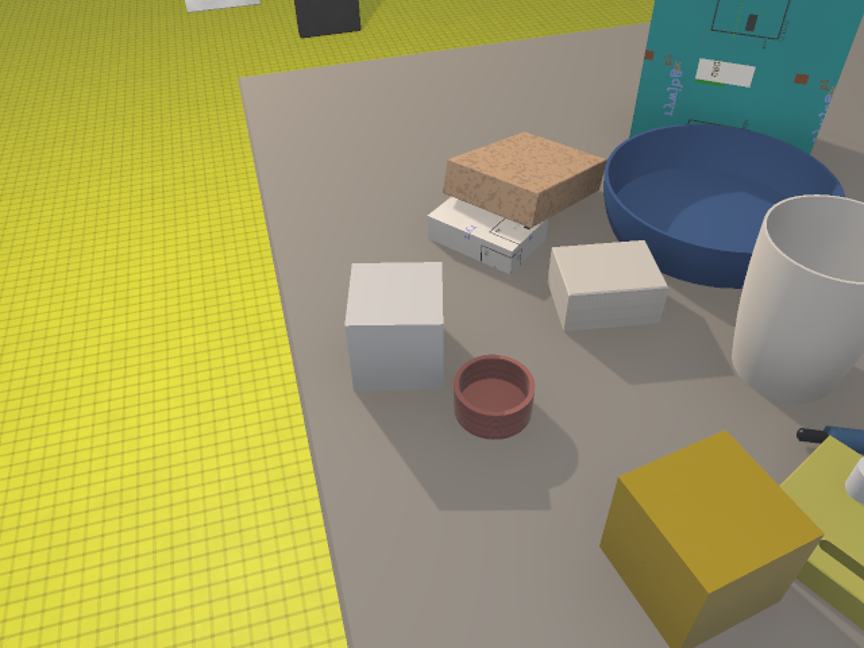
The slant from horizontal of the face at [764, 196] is 0°.
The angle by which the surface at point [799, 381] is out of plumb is 8°.
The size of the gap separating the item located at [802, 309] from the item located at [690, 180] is 2.1 cm.
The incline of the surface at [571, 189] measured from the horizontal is 90°.
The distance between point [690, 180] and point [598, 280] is 14.1 cm.
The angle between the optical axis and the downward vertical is 46°.
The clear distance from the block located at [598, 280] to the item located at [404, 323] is 5.7 cm.
